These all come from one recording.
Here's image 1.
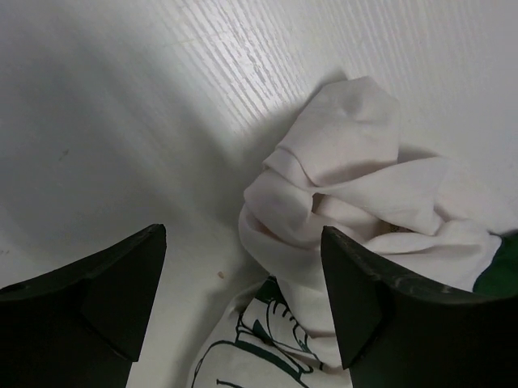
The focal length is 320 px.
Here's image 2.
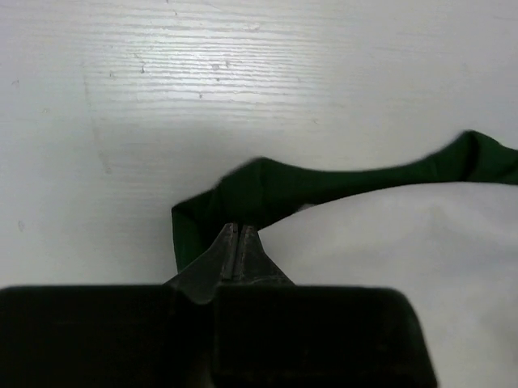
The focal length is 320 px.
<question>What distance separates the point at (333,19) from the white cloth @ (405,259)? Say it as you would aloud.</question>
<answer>one hundred fifty-one millimetres</answer>
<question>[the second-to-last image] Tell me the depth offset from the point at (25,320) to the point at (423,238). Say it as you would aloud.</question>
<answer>one hundred twenty-three millimetres</answer>
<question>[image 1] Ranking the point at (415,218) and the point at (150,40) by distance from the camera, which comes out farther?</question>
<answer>the point at (415,218)</answer>
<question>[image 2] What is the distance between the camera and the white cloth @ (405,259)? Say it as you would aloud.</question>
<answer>one hundred ninety-two millimetres</answer>
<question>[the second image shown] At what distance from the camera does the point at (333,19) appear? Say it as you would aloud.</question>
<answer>one hundred eighty-nine millimetres</answer>
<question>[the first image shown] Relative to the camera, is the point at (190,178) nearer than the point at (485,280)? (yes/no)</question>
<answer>yes</answer>
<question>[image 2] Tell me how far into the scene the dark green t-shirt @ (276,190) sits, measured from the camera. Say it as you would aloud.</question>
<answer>two hundred seven millimetres</answer>
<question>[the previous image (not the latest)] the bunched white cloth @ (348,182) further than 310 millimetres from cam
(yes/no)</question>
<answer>no</answer>
